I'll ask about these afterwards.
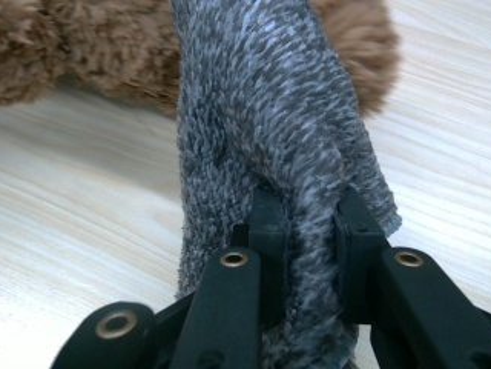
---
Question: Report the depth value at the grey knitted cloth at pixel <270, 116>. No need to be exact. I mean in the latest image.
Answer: About 9 centimetres.

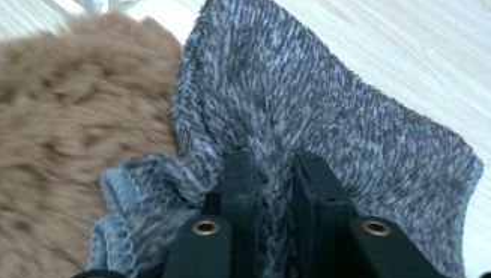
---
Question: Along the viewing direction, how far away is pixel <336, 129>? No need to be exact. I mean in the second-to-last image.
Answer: About 9 centimetres.

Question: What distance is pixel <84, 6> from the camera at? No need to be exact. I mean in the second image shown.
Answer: About 27 centimetres.

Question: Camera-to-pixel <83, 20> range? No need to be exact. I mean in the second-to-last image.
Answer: About 19 centimetres.

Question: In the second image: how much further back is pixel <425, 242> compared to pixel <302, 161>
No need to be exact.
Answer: About 3 centimetres.

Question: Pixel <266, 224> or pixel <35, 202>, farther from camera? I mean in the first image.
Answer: Pixel <35, 202>.

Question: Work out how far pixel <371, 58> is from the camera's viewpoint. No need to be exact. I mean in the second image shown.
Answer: About 26 centimetres.

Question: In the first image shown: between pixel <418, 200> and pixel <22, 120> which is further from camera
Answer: Pixel <22, 120>.

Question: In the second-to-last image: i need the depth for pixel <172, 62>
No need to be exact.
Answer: About 21 centimetres.

